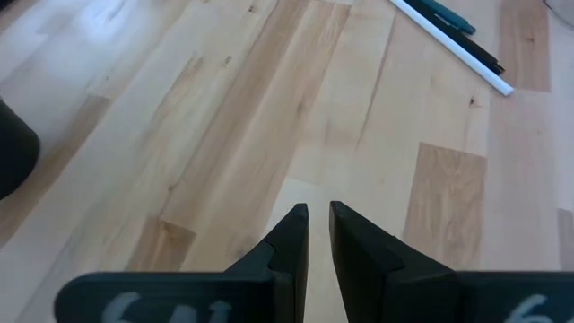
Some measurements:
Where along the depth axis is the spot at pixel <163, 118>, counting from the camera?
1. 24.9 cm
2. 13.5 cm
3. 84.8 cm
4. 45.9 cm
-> 1
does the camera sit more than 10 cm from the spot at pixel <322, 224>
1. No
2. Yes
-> 2
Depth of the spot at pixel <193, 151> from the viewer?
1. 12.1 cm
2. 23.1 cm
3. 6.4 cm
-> 2
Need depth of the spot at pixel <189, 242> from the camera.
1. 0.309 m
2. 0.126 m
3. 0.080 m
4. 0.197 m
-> 4
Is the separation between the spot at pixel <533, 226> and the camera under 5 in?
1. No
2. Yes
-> 1
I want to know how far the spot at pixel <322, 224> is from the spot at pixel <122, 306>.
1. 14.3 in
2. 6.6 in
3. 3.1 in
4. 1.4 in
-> 2
